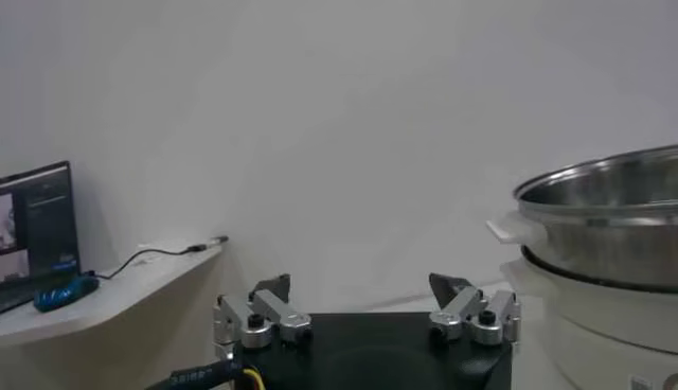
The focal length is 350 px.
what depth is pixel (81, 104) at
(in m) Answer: Around 0.749 metres.
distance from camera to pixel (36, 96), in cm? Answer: That's 75.6 centimetres.
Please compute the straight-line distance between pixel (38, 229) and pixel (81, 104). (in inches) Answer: The distance is about 11.2 inches.
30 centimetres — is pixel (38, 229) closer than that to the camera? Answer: No
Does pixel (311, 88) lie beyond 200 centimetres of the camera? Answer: No
